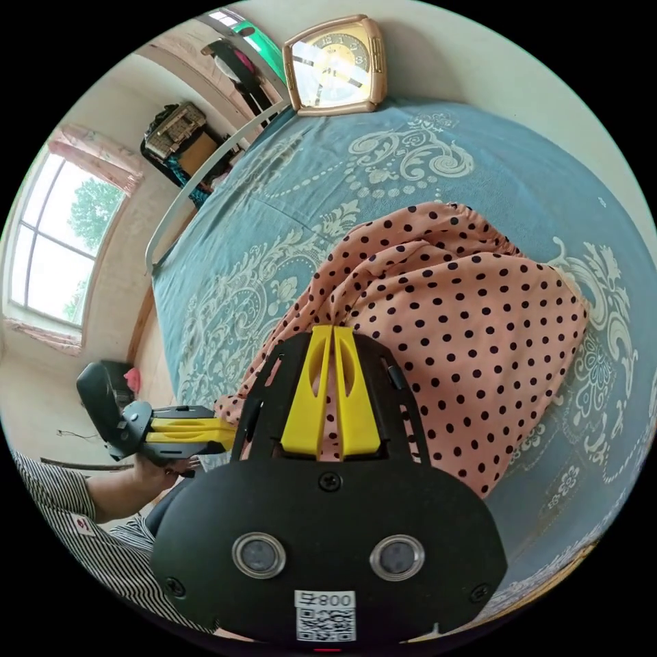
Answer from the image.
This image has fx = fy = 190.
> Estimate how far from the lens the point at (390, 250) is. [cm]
~17.1 cm
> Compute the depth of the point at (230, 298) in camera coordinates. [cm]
~34.9 cm
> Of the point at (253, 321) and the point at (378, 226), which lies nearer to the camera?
the point at (378, 226)
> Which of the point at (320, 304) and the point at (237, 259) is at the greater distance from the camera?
the point at (237, 259)
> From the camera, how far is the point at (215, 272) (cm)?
~39.8 cm
